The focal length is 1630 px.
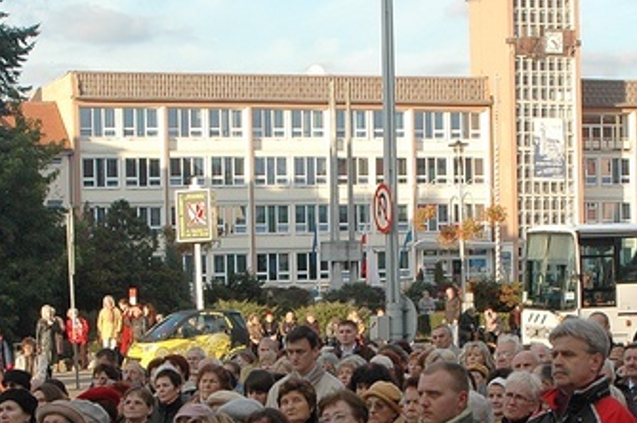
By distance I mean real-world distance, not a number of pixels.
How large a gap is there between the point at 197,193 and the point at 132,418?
30.7 meters

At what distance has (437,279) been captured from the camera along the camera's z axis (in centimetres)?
7829

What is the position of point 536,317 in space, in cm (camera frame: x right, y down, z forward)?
(554, 269, 4127)

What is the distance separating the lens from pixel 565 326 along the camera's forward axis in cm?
686

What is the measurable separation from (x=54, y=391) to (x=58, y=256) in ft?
147

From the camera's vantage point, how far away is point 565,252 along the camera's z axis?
41.4 metres

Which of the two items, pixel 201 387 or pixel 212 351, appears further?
pixel 212 351

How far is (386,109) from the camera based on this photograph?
84.8 ft

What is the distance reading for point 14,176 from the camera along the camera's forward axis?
178ft

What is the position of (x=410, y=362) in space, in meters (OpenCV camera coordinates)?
(0.86, 1.41, 15.15)

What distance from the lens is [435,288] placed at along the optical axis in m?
70.8

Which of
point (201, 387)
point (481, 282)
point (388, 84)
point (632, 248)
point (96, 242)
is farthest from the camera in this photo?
point (96, 242)

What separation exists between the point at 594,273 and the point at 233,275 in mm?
22786

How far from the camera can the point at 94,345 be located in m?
46.7

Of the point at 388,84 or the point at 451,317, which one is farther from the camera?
the point at 451,317

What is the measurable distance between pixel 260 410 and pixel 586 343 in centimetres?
191

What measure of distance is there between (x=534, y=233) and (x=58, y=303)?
2021cm

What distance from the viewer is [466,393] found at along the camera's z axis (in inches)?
283

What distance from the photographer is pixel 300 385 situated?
9.35 m

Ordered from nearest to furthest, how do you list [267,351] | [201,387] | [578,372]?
[578,372] < [201,387] < [267,351]

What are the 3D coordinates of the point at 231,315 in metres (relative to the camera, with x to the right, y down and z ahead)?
(-1.93, 2.31, 36.17)

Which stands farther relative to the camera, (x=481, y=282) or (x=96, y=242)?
(x=96, y=242)

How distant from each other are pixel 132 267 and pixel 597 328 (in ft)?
184
